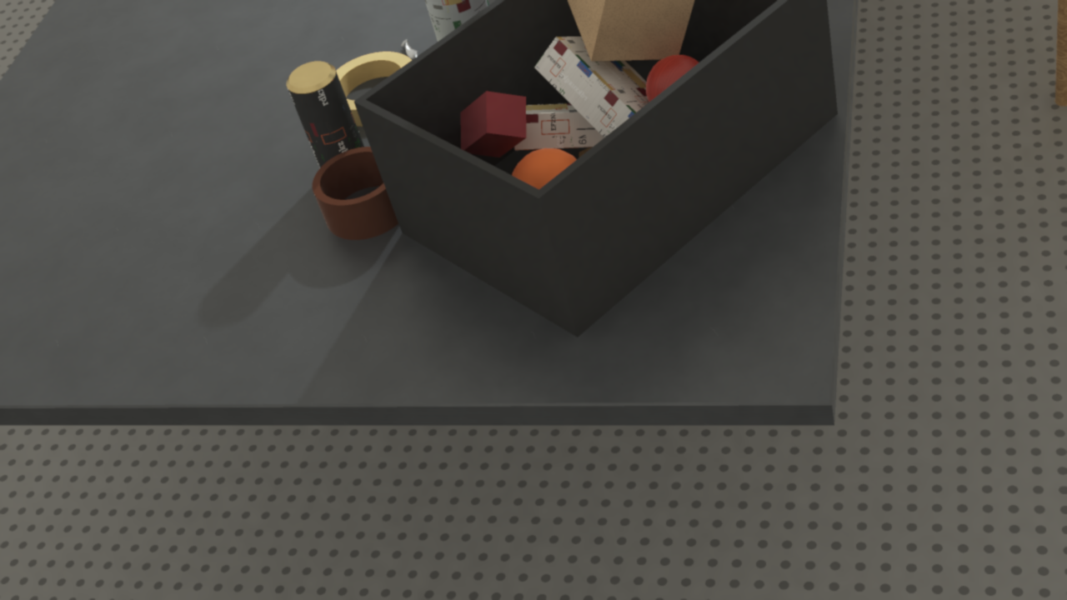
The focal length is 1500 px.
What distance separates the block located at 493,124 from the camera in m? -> 1.44 m
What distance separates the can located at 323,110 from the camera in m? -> 1.54 m
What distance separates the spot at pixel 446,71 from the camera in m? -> 1.48 m
